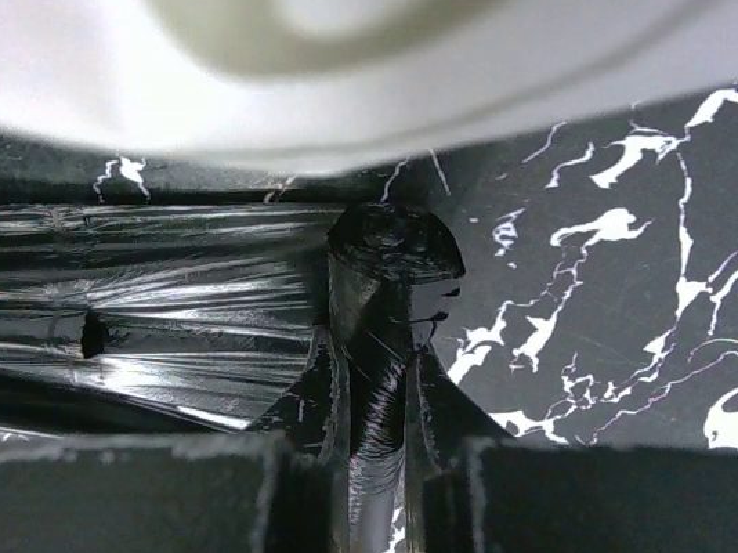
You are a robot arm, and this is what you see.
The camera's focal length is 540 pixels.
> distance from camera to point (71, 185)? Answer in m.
0.125 m
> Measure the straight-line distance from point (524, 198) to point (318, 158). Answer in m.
0.049 m
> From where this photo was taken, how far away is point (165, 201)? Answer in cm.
12.8 cm
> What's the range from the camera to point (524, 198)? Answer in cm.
12.7 cm
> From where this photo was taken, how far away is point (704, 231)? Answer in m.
0.132 m
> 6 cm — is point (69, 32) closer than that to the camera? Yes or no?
no
